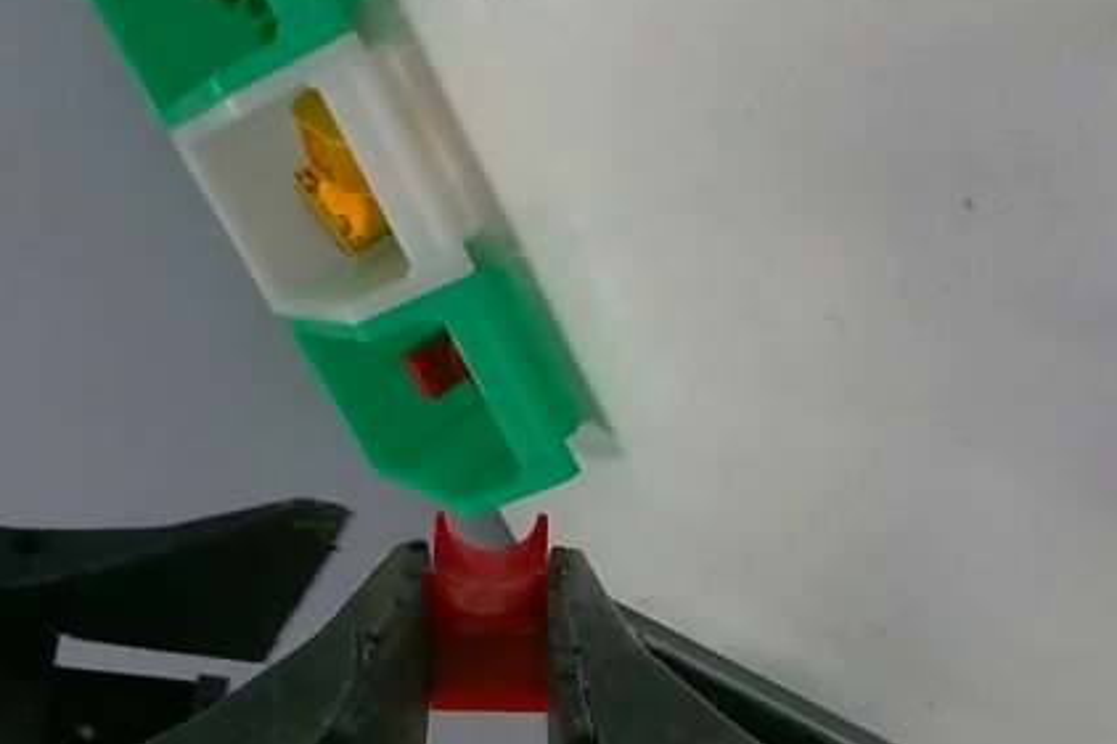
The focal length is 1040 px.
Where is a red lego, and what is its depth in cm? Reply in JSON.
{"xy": [485, 650], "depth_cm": 10.4}
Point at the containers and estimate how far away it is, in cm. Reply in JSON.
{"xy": [546, 409], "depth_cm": 53.2}
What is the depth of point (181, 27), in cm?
57.3
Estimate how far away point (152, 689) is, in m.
0.278
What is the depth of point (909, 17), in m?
0.255
